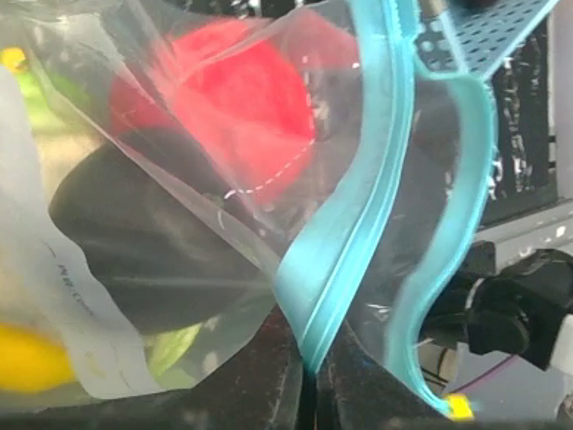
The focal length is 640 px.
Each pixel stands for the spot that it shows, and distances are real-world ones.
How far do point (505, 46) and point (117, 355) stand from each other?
0.40 meters

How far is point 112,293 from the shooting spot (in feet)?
0.65

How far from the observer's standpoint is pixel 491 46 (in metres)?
0.49

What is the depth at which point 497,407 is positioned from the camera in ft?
2.19

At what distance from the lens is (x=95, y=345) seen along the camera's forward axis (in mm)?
202

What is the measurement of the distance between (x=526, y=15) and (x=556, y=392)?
0.47 m

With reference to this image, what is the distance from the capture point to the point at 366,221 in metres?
0.11

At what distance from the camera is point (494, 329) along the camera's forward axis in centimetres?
46.5

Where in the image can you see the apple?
(221, 94)

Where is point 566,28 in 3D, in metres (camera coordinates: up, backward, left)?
(0.209, -0.703, -0.315)

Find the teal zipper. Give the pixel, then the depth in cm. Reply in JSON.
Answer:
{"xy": [342, 236], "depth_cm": 10.5}

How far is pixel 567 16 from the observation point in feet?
2.29

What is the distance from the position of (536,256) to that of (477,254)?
12.1 cm

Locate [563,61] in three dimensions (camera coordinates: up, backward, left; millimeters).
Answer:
(176, -715, -317)

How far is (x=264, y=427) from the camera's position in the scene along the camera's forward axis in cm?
7.3
